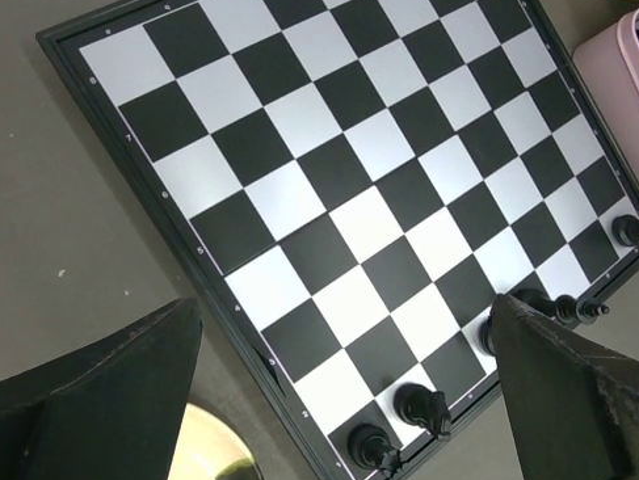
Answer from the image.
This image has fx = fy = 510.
Q1. distance from camera to the surface at (247,270)? Roughly is fine. Tell me briefly.
A1. The depth of the surface at (247,270) is 287 millimetres.

Q2. I need the actual distance from the surface at (247,270) to the surface at (429,243), not the on-screen one. Roughly is fine. Use a full sentence.
A2. In the real scene, the surface at (247,270) and the surface at (429,243) are separated by 116 millimetres, point to point.

Q3. What is the distance between the surface at (362,171) and the surface at (448,176), measured point to point? Roughly is fine. Use a full sentence.
A3. The surface at (362,171) and the surface at (448,176) sit about 60 millimetres from each other.

Q4. Find the depth of the surface at (448,176). Roughly is fine. Use a full sentence.
A4. The distance from the camera to the surface at (448,176) is 332 millimetres.

Q5. Estimate depth: the surface at (429,243). Roughly is fine. Use a full sentence.
A5. From where the picture was taken, the surface at (429,243) is about 322 millimetres away.

Q6. Along the viewing direction, how far away is the surface at (362,171)? Roughly is fine. Use a full sentence.
A6. In camera coordinates, the surface at (362,171) has a depth of 314 millimetres.

Q7. Give me the depth of the surface at (416,8). Roughly is fine. Tell me briefly.
A7. The surface at (416,8) is at a depth of 341 millimetres.

